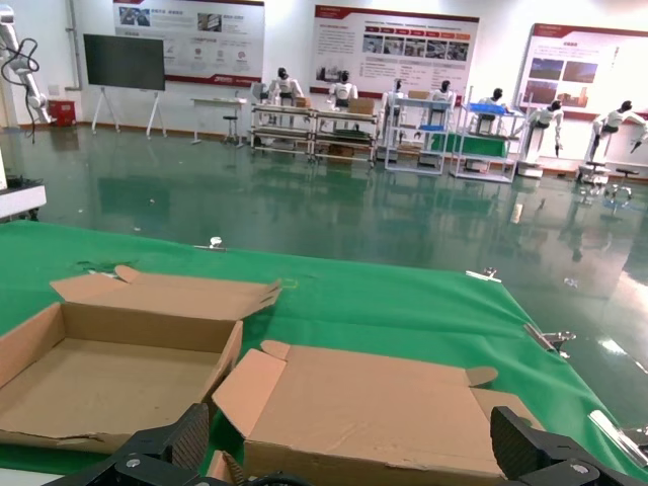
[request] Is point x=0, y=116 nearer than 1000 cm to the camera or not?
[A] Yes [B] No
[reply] A
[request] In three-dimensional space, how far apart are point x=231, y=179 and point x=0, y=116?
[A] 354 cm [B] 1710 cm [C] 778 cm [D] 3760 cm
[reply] A
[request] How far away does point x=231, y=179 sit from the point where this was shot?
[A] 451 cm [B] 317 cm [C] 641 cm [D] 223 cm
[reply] A
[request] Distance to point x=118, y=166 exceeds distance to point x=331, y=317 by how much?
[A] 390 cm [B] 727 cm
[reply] A
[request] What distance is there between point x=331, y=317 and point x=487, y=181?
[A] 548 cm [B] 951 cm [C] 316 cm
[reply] A
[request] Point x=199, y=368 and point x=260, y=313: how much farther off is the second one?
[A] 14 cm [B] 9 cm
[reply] A
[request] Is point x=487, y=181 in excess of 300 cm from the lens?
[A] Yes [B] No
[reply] A
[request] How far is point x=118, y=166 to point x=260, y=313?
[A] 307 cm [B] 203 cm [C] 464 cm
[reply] C
